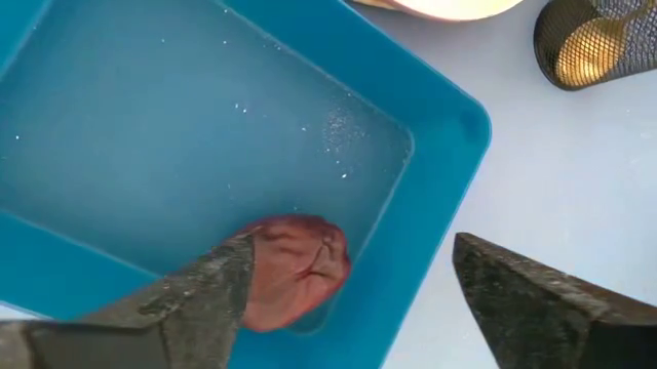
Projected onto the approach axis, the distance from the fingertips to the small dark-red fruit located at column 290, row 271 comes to 2 inches.
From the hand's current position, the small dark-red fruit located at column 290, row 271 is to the left.
